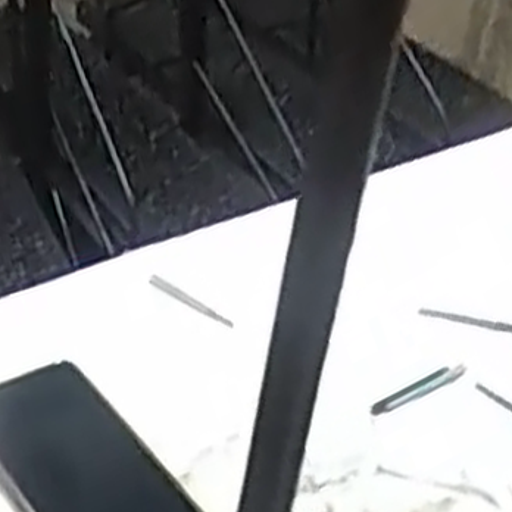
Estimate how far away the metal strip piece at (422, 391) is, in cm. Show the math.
Edges: (369, 412), (465, 366)
Actual size ≈ 6.4 cm
Size in the image = √((465 - 369)² + (412 - 366)²) = 106 px
Focal length ≈ 1170 px
Distance from the camera = focal length · actual size / size in the image = 1170 · 6.4 / 106 = 70.6 cm
